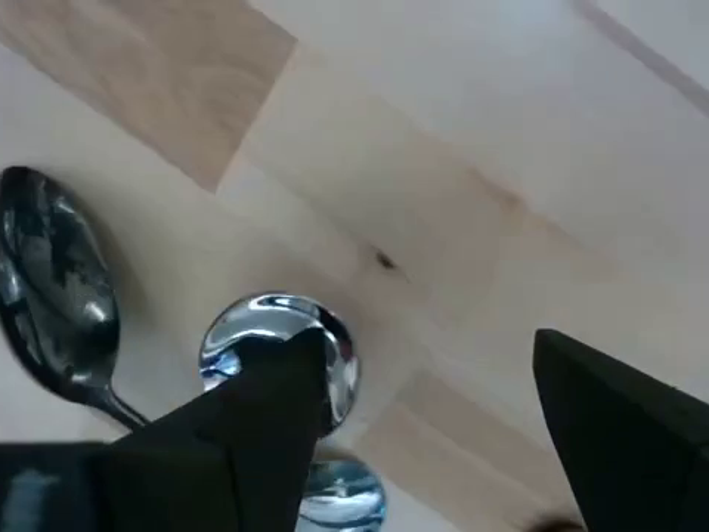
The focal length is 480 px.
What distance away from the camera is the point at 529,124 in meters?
0.11

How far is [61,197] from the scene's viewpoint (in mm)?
143

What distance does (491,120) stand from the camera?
0.377 ft

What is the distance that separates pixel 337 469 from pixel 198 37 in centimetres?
12.7

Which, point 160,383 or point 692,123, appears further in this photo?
point 160,383

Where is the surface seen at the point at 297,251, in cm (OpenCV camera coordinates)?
(-1.5, -0.4, 13.4)

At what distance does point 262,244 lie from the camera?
13.6 centimetres

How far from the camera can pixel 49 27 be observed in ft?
0.44

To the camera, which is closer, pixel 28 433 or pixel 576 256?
pixel 576 256

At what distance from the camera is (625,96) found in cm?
10.7

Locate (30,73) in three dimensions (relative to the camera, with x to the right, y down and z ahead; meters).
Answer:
(-0.089, -0.053, 0.138)

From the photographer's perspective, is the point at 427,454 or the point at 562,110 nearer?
the point at 562,110

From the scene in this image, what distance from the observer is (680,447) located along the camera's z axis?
0.187ft

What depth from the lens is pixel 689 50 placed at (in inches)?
4.01

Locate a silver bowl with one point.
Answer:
[279,333]

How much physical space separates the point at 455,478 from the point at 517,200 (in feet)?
0.28

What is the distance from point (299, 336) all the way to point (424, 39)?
7.5 cm

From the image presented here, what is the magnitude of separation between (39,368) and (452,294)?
11.7 centimetres
